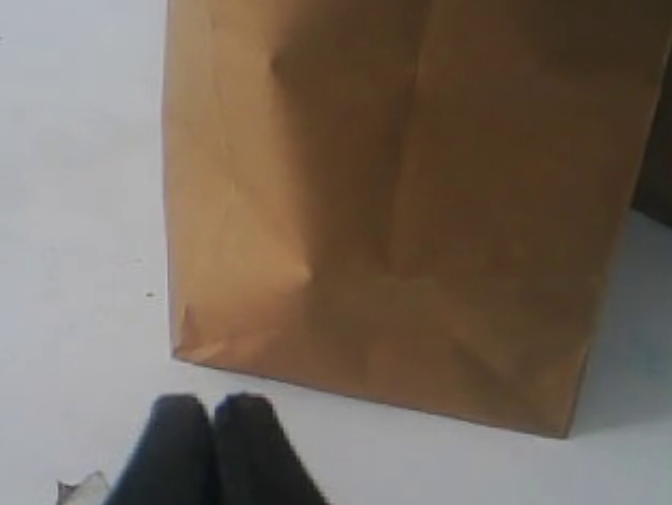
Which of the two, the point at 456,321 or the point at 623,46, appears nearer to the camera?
the point at 623,46

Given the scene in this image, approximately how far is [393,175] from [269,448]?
0.216m

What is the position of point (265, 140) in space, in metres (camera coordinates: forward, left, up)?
(0.312, 0.021, 0.033)

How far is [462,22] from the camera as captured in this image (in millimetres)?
284

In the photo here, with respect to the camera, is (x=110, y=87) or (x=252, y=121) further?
(x=110, y=87)

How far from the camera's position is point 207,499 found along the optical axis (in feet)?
0.303

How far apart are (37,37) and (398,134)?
0.365 m

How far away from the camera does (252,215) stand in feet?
1.103

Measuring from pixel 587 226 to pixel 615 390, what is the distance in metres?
0.102

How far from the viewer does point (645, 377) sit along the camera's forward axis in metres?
0.416

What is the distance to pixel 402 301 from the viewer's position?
0.342 meters

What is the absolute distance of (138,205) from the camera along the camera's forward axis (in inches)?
18.21

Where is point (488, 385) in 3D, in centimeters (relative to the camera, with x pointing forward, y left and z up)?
(36.5, -5.0, -4.4)

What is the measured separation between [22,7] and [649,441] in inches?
17.66

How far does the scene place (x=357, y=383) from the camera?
368 mm

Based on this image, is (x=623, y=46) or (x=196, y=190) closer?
(x=623, y=46)

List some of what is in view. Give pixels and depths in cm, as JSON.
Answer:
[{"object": "bag", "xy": [434, 44], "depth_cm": 28.7}]

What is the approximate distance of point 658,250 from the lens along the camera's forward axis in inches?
19.49
